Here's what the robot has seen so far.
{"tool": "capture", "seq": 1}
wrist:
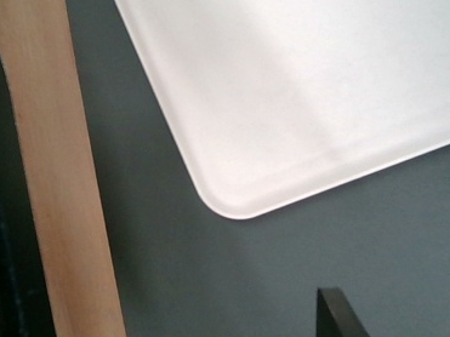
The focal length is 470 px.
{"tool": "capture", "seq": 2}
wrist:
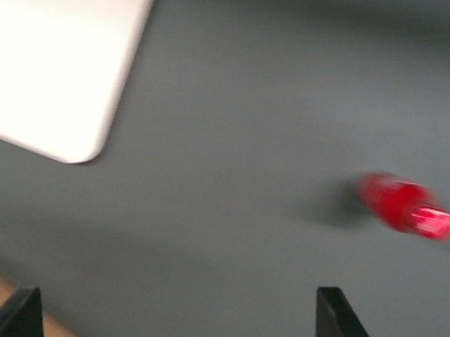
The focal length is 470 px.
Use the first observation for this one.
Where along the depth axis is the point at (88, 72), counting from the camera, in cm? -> 39.0
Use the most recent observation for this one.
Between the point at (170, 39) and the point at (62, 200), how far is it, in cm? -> 25.5
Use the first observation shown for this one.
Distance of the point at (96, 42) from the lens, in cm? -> 38.3
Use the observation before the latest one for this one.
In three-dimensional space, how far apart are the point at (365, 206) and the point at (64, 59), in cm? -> 24.5
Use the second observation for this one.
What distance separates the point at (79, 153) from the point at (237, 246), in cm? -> 23.8
